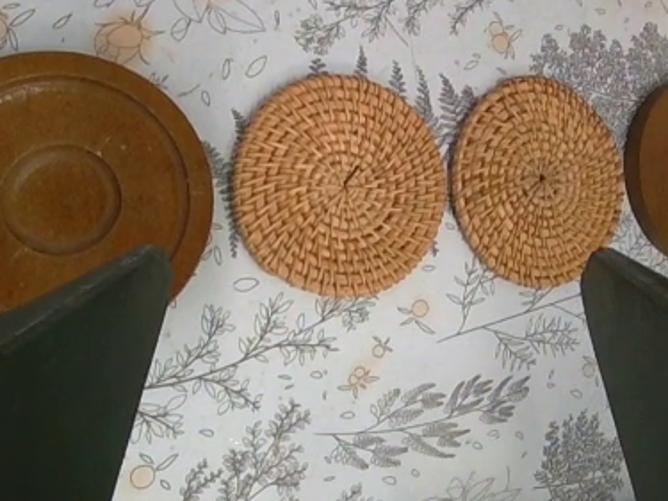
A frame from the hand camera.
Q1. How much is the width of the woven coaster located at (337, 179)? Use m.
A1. About 0.097 m across.

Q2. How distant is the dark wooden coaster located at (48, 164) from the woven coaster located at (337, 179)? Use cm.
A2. ~11.3 cm

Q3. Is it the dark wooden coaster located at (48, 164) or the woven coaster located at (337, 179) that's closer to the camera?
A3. The closer one is the dark wooden coaster.

